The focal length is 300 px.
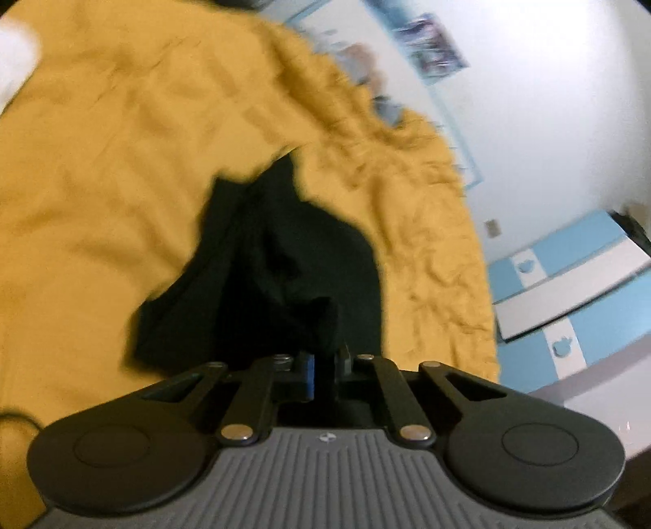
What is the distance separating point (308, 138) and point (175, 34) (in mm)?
342

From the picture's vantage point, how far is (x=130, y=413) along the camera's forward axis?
0.057m

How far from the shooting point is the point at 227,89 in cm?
38.6

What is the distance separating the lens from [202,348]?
0.617ft

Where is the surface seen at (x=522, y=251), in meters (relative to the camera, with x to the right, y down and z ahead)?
(1.678, -0.171, 2.203)

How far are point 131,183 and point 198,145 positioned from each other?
0.104 m

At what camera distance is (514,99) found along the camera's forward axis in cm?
147.4

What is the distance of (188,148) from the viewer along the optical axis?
0.887ft

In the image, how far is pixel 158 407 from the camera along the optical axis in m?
0.063

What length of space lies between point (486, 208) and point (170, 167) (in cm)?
227.8

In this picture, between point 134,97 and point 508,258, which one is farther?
point 508,258

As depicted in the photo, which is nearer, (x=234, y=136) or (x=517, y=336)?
(x=234, y=136)

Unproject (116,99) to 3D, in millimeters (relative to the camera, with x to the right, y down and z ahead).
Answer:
(-213, -174, 214)

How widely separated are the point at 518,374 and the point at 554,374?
0.858ft

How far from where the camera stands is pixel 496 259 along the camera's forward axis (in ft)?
7.626

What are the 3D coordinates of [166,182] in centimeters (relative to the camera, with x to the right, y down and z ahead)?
(-14.3, -8.0, 23.5)

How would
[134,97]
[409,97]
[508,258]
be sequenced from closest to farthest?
[134,97]
[409,97]
[508,258]

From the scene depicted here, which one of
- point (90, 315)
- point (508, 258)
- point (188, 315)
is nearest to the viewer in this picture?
point (90, 315)

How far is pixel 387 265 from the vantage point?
650 mm

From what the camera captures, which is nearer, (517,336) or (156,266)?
(156,266)

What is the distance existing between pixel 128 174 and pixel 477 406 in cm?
27.3

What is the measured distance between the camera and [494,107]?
1542 millimetres

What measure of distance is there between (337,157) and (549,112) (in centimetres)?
191.5
